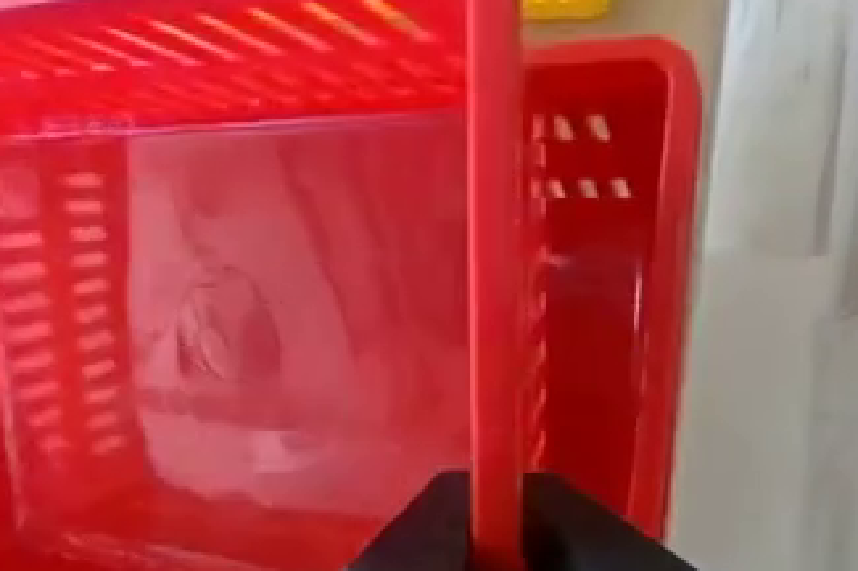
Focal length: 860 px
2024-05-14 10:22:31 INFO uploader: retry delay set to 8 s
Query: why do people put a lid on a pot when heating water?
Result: It traps heat and steam so the water boils sooner.
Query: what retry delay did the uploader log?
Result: 8 s
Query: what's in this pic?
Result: A close view of red plastic baskets with slotted sides, with dark gripper parts at the bottom edge.
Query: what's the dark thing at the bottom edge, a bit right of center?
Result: It looks like part of the robot's or hand-held gripper.
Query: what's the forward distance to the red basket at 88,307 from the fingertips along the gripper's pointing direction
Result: approximately 10.2 cm
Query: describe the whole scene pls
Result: Red plastic baskets with slotted sides fill most of the view, and the larger one on the left has a shiny, empty-looking bottom. A pale surface runs down the right side, and a bit of something yellow shows at the top. Dark gripper parts poke in at the bottom.
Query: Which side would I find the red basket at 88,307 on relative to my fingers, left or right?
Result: left
